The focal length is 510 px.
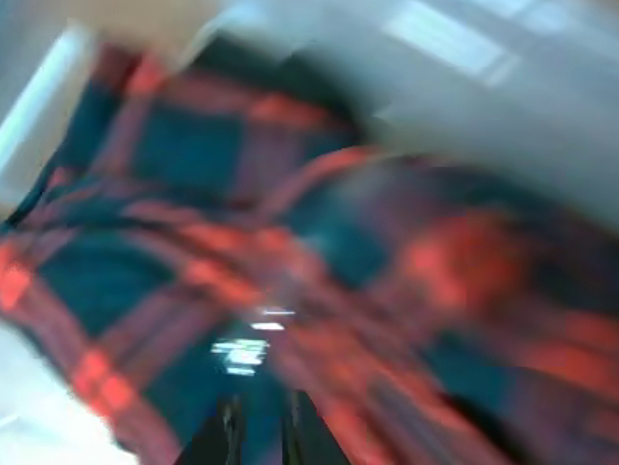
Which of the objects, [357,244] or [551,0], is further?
[551,0]

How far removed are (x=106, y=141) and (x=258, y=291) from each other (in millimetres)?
101

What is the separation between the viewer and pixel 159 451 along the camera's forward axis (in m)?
0.191

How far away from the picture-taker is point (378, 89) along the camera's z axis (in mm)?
309

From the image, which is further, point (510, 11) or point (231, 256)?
point (510, 11)

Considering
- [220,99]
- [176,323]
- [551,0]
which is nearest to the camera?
[176,323]

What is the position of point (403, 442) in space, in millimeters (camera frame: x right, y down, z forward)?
(35, 81, 196)

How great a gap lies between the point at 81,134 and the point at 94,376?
0.110 m

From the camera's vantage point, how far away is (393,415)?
198 mm

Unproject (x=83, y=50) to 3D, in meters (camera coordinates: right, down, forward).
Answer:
(-0.110, -0.088, 0.237)

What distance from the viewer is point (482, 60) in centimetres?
30.5

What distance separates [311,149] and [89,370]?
134 mm

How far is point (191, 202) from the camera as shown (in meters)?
0.220

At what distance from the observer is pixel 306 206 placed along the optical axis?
0.218 m

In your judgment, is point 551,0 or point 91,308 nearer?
point 91,308

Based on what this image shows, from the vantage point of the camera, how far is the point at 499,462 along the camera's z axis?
0.198 m

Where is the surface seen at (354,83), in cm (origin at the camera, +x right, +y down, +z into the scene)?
(2.6, -9.0, 31.2)

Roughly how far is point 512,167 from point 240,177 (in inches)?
6.23

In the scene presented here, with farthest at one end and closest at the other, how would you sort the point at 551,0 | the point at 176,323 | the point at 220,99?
the point at 551,0, the point at 220,99, the point at 176,323

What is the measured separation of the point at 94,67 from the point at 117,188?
2.45 inches

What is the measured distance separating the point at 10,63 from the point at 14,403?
22.3 centimetres

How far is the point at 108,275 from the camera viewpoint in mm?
207

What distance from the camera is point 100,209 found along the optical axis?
0.216 metres
